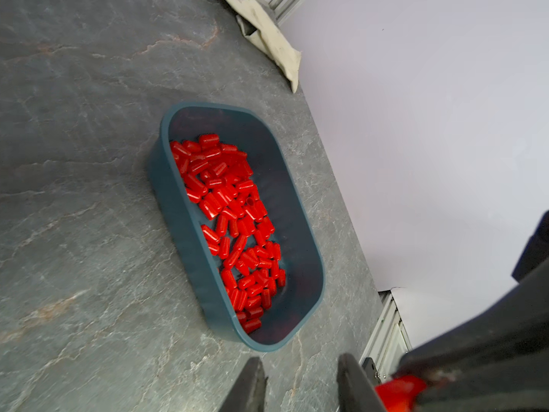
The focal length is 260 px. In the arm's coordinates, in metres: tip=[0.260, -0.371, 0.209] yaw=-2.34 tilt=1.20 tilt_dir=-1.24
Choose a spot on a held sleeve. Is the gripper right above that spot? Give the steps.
Held sleeve: at (398, 393)
Where the gripper would land: (112, 374)
Offset right in the image ≈ 0.017 m
Offset up in the image ≈ -0.006 m
Image right, in the arm's axes = (cos(yaw), sin(yaw)) = (cos(-2.34), sin(-2.34)) = (-0.696, -0.718)
Image up, in the arm's axes = (-sin(yaw), cos(yaw)) = (0.718, -0.696)
Move = offset right * image right + offset up * image up = 0.017 * (-0.696, -0.718) + (-0.006) * (0.718, -0.696) = (-0.016, -0.008) m
Target = tip + move = (0.260, -0.371) + (-0.016, -0.008) = (0.244, -0.379) m
Distance to move = sqrt((-0.016)^2 + (-0.008)^2) = 0.018 m
Lined up (within 0.02 m)? 0.018 < 0.02, so yes
